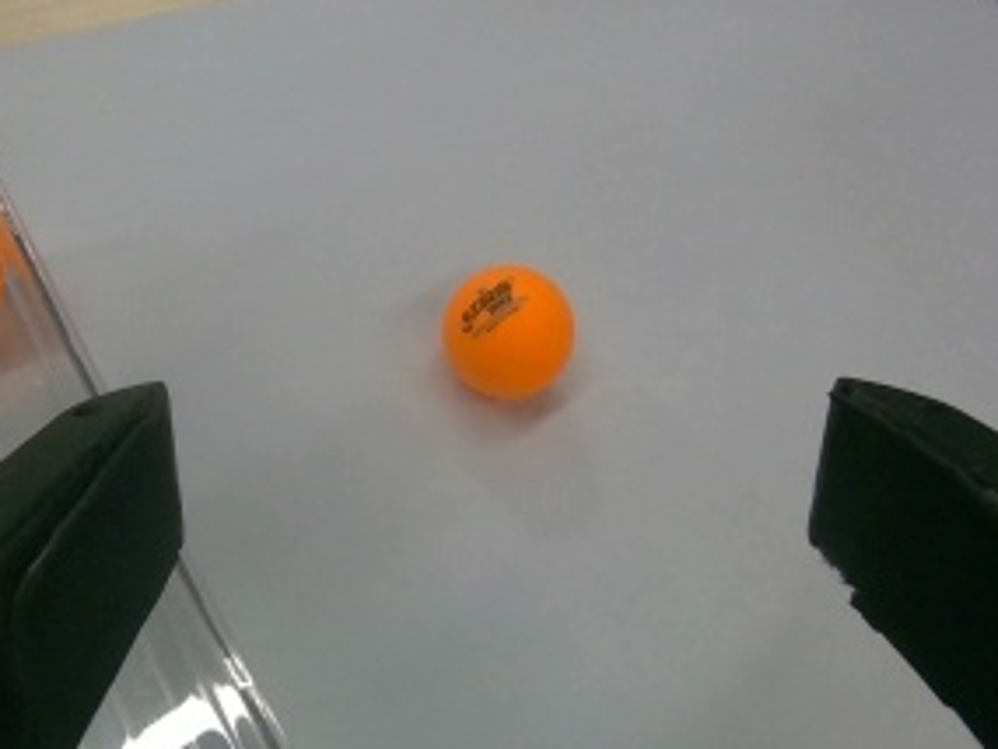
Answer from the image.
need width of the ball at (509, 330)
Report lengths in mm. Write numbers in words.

thirty-eight millimetres

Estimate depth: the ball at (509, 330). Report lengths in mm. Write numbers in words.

two hundred sixteen millimetres

